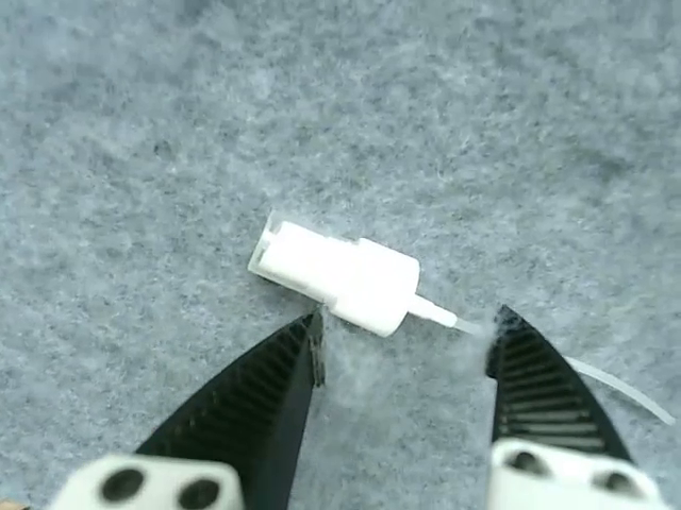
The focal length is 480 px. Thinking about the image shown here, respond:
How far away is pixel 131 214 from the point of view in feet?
0.438

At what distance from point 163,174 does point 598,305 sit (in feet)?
0.433

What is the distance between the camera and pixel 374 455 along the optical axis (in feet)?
0.543

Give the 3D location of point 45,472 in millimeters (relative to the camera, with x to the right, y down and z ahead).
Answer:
(-102, 75, 166)

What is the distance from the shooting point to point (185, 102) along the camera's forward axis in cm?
12.3

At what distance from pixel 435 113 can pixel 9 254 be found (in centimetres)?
12.5

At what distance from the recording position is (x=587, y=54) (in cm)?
12.0

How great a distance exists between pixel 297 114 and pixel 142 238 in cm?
5.6

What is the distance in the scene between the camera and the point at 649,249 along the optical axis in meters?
0.140

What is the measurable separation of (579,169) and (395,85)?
5.5 centimetres

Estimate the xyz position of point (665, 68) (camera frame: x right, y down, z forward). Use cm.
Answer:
(8.3, -4.8, 12.2)

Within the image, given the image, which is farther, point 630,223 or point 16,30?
point 630,223

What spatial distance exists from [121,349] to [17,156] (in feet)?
0.203

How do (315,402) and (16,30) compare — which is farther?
(315,402)

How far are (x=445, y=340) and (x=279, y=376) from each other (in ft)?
0.206

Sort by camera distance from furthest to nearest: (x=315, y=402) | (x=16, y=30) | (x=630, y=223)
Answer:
(x=315, y=402) > (x=630, y=223) > (x=16, y=30)

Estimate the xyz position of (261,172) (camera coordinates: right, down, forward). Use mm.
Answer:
(-22, -22, 130)

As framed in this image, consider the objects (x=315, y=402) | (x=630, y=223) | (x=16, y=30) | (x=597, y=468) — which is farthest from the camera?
(x=315, y=402)

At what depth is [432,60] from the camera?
12.0 cm

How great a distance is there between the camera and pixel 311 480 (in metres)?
0.169

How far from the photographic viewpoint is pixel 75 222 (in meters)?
0.134

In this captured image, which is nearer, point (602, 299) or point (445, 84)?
point (445, 84)

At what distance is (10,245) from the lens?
0.136 metres
